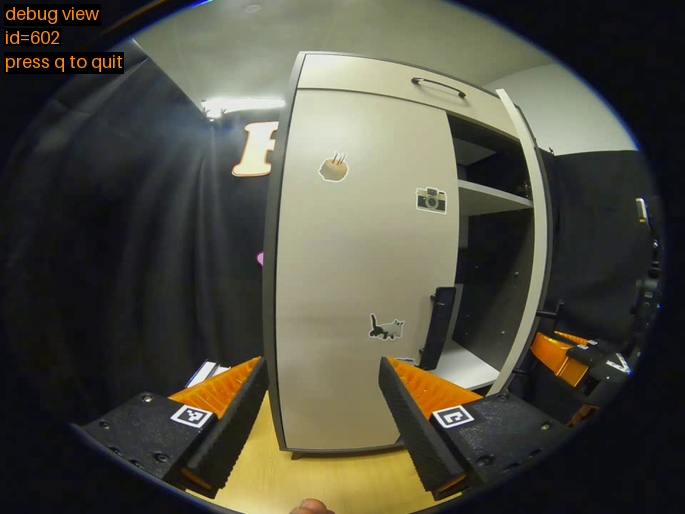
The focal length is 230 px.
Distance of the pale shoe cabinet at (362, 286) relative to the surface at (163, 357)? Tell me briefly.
Just about 0.789 m.
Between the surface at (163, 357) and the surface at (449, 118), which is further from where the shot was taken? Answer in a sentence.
I'd go with the surface at (163, 357).
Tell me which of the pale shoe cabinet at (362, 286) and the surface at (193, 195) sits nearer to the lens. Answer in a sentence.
The pale shoe cabinet at (362, 286) is the nearer one.
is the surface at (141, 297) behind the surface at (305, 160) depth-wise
Yes.
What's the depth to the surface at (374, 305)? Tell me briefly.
0.299 m, roughly.
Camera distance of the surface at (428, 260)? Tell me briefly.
Depth: 0.301 m.
